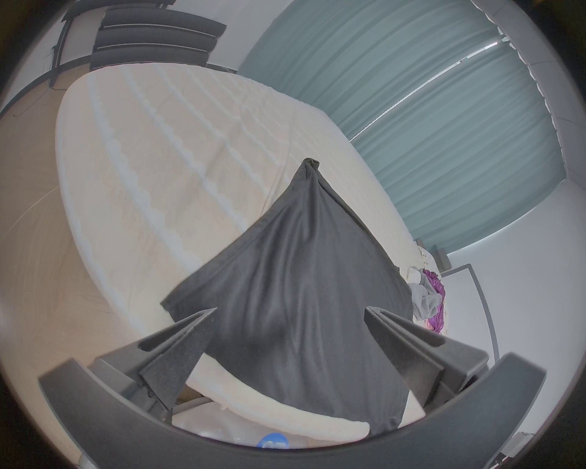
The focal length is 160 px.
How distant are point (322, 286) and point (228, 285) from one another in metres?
0.137

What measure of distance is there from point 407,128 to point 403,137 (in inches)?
4.06

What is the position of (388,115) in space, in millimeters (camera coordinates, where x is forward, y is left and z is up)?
(1104, -884, 1100)

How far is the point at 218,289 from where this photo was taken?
0.134 metres

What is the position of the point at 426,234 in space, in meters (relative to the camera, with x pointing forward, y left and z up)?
(1.514, -1.571, -0.008)

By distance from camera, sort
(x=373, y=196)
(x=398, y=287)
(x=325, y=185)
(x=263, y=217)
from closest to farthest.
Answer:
(x=263, y=217), (x=325, y=185), (x=398, y=287), (x=373, y=196)

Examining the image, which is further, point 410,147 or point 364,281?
point 410,147

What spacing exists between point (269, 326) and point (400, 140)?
176.0 centimetres

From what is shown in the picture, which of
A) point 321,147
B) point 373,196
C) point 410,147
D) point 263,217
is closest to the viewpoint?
point 263,217

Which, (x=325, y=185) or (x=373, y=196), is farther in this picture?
(x=373, y=196)

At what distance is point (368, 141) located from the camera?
52.27 inches

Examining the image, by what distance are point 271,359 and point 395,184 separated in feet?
5.908

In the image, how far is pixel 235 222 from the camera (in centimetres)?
18.0

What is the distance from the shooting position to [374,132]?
4.117 ft

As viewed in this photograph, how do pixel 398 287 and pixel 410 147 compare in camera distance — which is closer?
pixel 398 287

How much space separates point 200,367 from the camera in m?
0.098

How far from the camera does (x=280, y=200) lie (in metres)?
0.239

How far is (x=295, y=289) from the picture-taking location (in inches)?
7.44

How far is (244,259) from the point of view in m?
0.163

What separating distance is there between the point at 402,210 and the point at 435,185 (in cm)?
44.1

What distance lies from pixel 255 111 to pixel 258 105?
0.056m

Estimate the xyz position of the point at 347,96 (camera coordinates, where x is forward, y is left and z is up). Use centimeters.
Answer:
(117.5, -52.8, 133.5)

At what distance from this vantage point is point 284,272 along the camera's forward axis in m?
0.190
